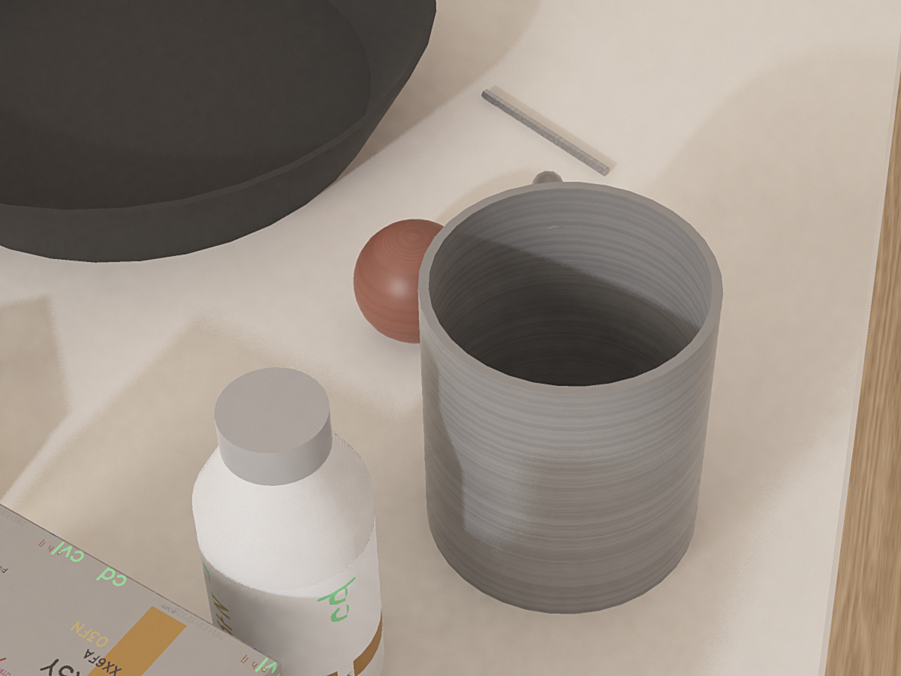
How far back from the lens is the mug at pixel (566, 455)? 535 mm.
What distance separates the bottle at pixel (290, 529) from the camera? 503 mm.
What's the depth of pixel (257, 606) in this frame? 520 mm.
